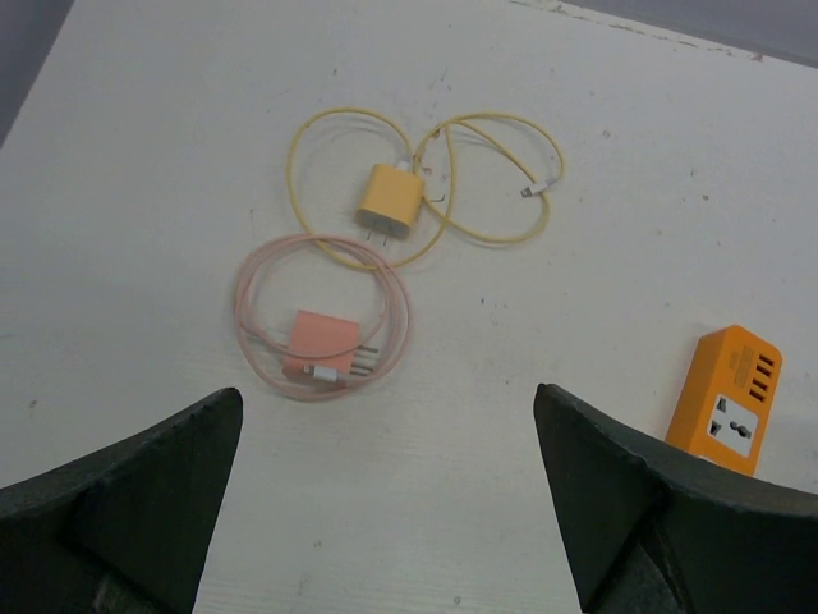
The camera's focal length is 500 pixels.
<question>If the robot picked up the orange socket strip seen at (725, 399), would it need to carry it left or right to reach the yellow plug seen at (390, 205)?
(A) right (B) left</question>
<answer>B</answer>
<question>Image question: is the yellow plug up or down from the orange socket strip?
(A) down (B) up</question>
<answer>B</answer>
